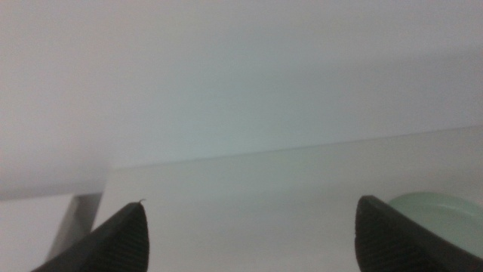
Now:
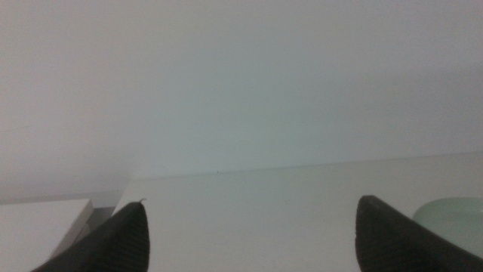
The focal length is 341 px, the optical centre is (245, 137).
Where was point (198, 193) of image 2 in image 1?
[180, 184]
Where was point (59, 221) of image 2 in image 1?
[47, 219]
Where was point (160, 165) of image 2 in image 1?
[141, 154]
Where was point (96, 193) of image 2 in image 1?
[80, 180]
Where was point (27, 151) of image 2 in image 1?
[4, 147]
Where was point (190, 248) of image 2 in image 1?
[177, 248]
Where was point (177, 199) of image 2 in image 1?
[161, 191]
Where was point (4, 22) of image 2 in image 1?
out of view
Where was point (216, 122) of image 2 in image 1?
[195, 113]
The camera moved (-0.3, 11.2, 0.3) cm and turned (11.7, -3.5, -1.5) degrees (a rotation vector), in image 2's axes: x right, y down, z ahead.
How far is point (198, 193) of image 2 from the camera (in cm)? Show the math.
Match in image 1: (180, 184)
Lens distortion: small
Without the rotation = (180, 184) rotated by (-11.7, 3.5, 1.5) degrees = (197, 256)
Shift in y = 256 − 193 = 63 px
Pixels from centre = 256 − 137 = 119 px
Depth = (focal length × move down − pixels from centre × move ahead) / shift = (341 × 11.2 − 119 × 0.3) / 63 = (3819.2 − 35.7) / 63 = 3783.5 / 63 = 60.1 cm
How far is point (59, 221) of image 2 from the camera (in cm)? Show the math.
Match in image 1: (47, 219)
Lens distortion: small
Without the rotation = (47, 219) rotated by (-11.7, 3.5, 1.5) degrees = (58, 288)
Shift in y = 288 − 221 = 67 px
Pixels from centre = 288 − 137 = 151 px
Depth = (focal length × move down − pixels from centre × move ahead) / shift = (341 × 11.2 − 151 × 0.3) / 67 = (3819.2 − 45.3) / 67 = 3773.9 / 67 = 56.3 cm
